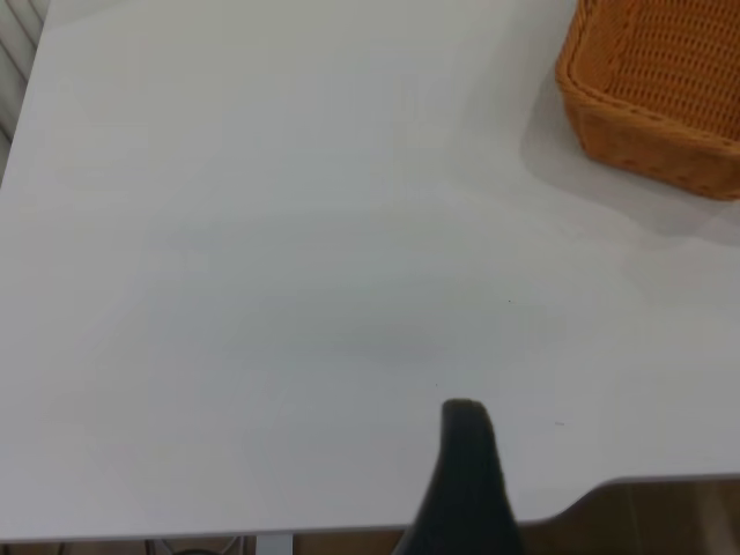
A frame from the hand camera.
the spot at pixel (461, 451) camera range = 10 cm.
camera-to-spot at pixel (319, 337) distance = 51 cm.
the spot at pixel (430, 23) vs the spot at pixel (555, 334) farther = The spot at pixel (430, 23).
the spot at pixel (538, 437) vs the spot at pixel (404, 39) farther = The spot at pixel (404, 39).
